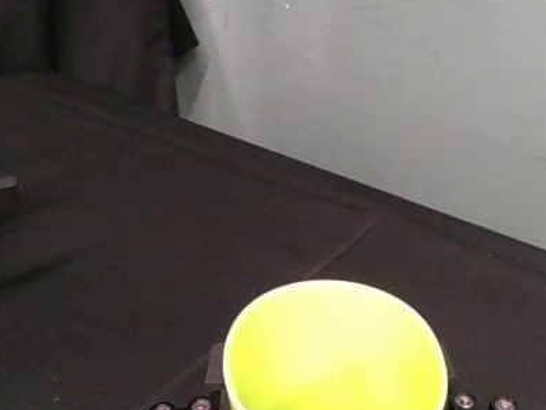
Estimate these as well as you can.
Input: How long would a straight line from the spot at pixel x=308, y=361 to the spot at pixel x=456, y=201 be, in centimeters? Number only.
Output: 60.9
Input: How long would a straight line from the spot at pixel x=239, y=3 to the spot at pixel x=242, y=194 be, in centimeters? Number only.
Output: 50.6
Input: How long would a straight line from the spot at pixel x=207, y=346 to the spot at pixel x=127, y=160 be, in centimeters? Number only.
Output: 27.2
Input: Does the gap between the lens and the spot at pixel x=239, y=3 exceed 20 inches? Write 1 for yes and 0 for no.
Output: 1
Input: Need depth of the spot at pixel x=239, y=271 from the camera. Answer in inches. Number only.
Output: 15.0
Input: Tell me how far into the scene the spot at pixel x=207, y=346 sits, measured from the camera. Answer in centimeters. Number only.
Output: 31.9
